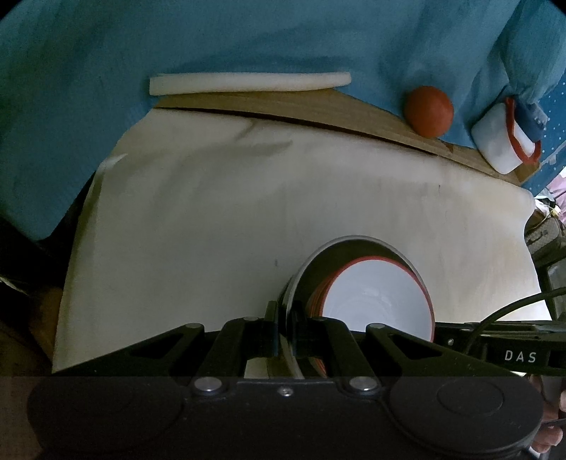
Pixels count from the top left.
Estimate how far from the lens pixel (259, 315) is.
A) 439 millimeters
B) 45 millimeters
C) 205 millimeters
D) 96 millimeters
C
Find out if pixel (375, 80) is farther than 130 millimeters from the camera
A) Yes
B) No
A
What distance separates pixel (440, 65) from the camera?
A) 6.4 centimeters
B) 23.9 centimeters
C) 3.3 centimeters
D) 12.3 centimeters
B
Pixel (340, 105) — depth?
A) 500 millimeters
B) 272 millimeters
B
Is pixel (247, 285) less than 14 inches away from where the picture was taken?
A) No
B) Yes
B
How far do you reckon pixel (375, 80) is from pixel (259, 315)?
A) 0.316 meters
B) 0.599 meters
A
